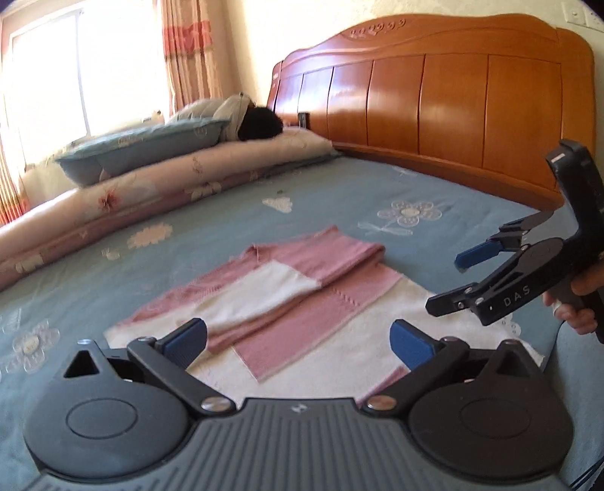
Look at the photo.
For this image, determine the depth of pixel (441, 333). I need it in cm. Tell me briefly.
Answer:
Maybe 33.6 cm.
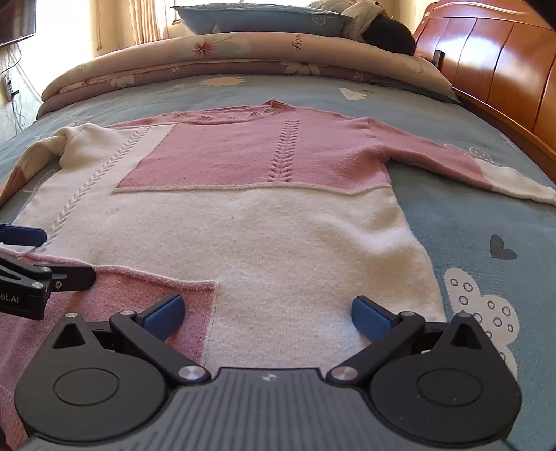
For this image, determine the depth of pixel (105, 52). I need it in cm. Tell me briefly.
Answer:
Maybe 169.1 cm.
